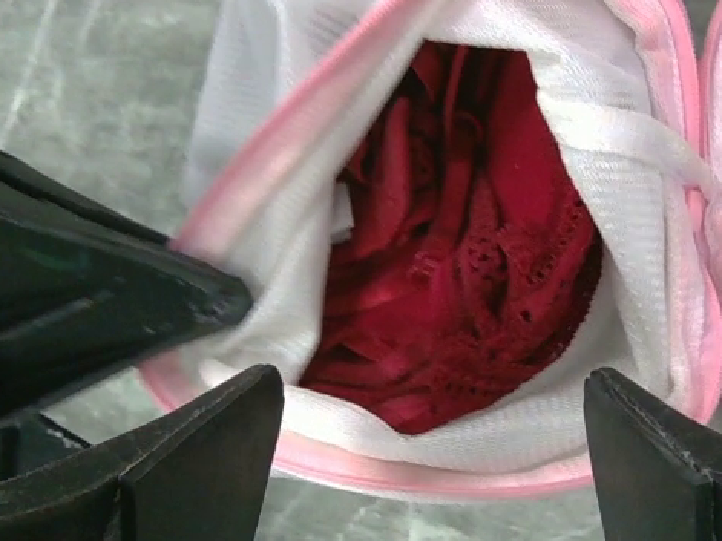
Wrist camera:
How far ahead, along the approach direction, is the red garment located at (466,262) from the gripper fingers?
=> About 0.047 m.
